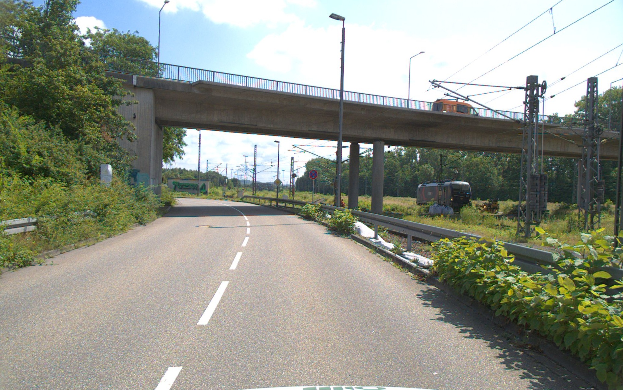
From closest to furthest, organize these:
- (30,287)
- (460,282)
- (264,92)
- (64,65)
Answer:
(460,282)
(30,287)
(64,65)
(264,92)

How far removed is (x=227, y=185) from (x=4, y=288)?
7198 centimetres

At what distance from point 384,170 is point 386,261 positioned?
35.0 meters

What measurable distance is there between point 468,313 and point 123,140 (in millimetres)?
24346

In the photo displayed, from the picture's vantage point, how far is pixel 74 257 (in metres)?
12.2

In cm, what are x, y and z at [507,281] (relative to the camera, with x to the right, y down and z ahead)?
(214, 96, 587)

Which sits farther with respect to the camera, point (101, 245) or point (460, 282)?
point (101, 245)

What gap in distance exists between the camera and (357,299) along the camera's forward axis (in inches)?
295

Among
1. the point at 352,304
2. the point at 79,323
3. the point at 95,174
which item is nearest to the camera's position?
the point at 79,323

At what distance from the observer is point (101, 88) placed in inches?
1060

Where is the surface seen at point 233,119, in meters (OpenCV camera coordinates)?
(-6.04, -5.04, 38.18)

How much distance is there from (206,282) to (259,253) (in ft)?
14.0

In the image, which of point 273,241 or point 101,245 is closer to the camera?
point 101,245

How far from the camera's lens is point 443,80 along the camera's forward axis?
22938 millimetres

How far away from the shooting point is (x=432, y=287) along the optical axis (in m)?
8.41

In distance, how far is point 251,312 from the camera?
6.84m

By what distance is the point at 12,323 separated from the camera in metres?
6.13

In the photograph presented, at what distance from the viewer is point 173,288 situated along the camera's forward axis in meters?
8.39

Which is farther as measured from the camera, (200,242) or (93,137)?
(93,137)

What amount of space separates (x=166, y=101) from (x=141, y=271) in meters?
27.2

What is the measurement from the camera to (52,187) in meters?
15.3

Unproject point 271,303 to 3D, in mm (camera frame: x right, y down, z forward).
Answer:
(-610, 1448, 7120)

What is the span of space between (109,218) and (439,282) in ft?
42.4
